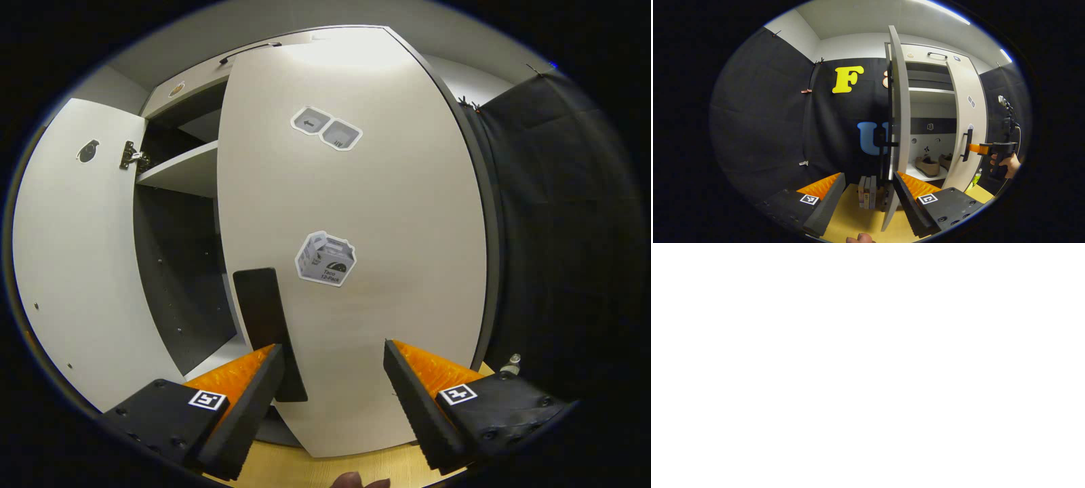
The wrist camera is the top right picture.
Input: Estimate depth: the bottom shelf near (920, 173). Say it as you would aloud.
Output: Eighteen inches.
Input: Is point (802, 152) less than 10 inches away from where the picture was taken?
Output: No.
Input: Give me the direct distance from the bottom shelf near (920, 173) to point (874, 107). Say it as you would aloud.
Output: Twenty-six inches.
